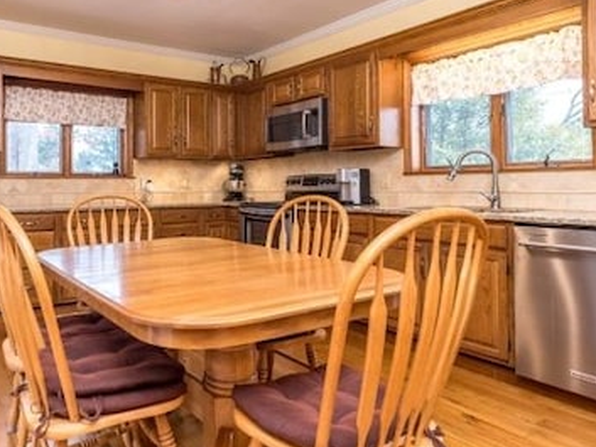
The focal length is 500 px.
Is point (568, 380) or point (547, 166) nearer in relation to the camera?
point (568, 380)

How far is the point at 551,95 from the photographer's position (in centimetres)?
322

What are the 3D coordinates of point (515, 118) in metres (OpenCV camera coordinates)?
(1.37, -0.69, 3.40)

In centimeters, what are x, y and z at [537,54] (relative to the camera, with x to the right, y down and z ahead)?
(142, -103, 317)

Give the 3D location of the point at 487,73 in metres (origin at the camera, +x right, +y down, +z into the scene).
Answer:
(1.22, -1.01, 3.43)

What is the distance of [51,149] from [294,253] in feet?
10.4

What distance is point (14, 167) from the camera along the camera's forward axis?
4.02 metres

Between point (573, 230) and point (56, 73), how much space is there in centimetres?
380

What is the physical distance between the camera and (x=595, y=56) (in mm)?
2678

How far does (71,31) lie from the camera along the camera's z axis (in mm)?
4090

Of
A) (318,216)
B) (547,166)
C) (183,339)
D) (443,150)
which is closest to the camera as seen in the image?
(183,339)

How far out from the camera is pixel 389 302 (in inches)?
61.3

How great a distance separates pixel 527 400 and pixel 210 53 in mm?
4131

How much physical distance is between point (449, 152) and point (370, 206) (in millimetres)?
713

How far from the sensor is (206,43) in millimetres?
4716

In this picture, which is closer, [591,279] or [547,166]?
[591,279]

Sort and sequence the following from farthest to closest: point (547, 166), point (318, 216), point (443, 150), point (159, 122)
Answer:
point (159, 122), point (443, 150), point (547, 166), point (318, 216)

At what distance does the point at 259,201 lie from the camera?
5.08 meters

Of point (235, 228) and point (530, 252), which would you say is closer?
point (530, 252)

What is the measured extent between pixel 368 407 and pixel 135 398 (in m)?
0.67

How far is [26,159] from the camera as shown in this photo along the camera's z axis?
4.10 m

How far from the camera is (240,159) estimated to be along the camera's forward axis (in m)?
5.17

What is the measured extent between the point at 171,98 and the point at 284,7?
1.43 metres
